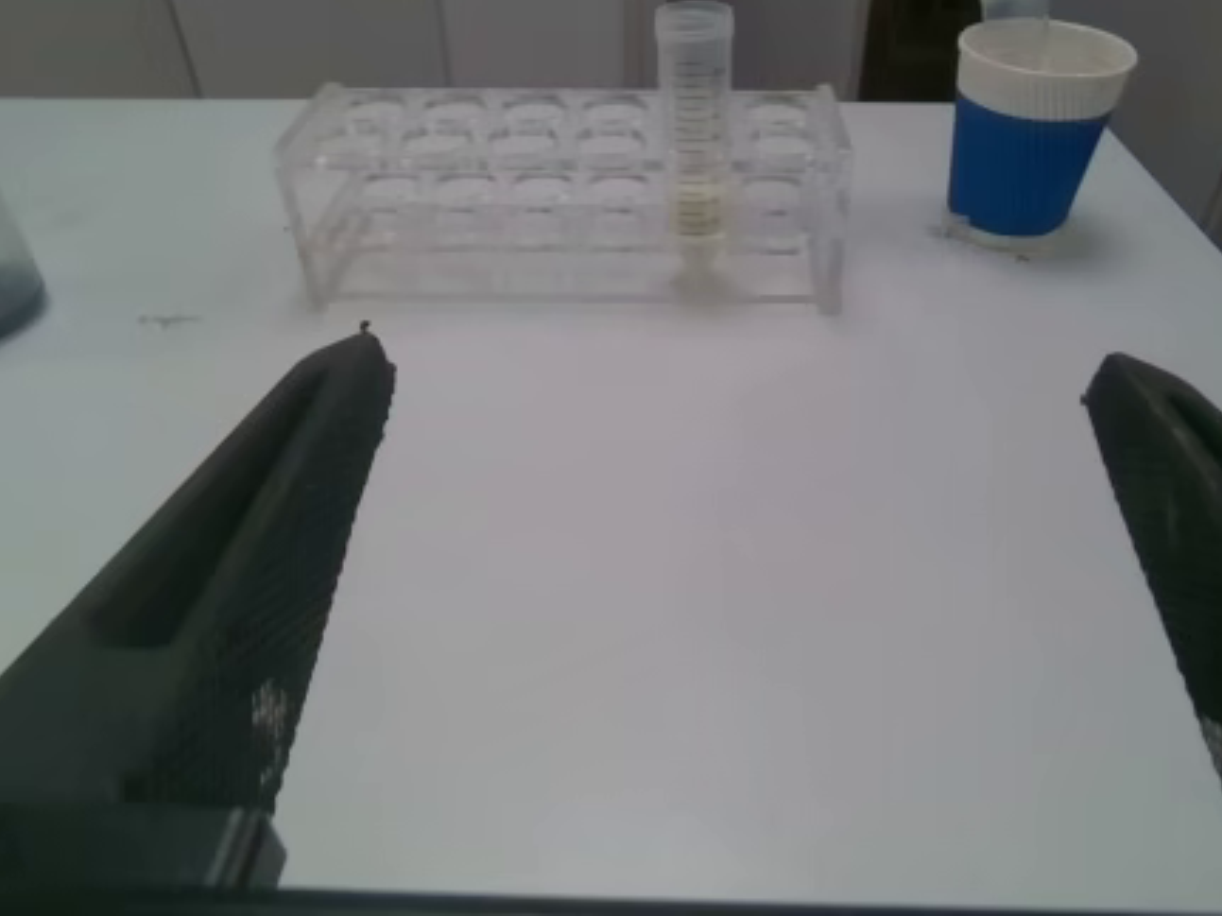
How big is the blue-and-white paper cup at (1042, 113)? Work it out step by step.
Real size: about 10.6 cm
Opposite edges: (1034, 247), (1049, 20)
Size in pixels = sqrt((1049 - 1034)^2 + (247 - 20)^2) = 227 px
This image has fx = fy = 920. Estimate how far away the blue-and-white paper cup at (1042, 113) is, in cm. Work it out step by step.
Depth = focal length * real size / size in pixels = 920 * 10.6 / 227 = 43.0 cm
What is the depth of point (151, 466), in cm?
33.7
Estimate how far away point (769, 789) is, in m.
0.244
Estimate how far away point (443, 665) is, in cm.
27.3
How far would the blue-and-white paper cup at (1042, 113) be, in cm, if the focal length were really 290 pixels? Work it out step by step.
Depth = focal length * real size / size in pixels = 290 * 10.6 / 227 = 13.5 cm
